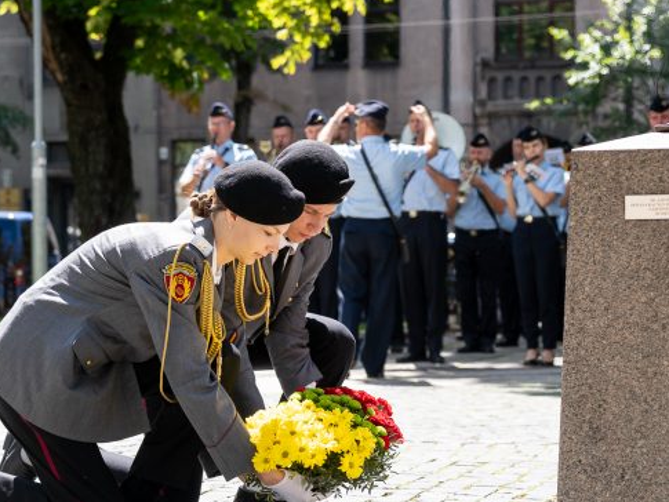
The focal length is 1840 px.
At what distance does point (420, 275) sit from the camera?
52.2ft

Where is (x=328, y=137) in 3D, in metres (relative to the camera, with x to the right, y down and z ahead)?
(-0.04, -0.89, 14.35)

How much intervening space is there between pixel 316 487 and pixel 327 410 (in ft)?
0.88

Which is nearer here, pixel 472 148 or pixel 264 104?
pixel 472 148

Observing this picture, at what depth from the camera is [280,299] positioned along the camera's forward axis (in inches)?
267

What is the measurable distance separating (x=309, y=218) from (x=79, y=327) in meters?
0.98

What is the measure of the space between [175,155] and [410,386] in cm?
3274

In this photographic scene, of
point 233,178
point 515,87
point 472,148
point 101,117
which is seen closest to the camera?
point 233,178

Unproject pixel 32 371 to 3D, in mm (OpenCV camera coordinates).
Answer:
(-995, 398, 6118)

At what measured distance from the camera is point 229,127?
1600cm

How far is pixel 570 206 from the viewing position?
17.5 ft

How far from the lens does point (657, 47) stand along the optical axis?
34.5 meters

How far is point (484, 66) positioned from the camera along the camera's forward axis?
42063 mm

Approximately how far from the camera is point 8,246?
88.6ft

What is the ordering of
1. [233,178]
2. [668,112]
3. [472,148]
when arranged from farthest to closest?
[472,148] → [668,112] → [233,178]

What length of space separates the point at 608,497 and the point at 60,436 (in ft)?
6.20

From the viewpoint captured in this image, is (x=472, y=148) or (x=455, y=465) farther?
(x=472, y=148)

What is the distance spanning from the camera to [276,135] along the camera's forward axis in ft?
55.8

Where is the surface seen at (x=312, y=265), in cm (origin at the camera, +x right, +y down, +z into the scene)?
(-8, 6, 705)

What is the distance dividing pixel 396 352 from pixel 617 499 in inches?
481

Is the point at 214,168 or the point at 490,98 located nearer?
the point at 214,168

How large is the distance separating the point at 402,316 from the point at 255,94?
20.8m

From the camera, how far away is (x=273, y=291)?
6.74 metres
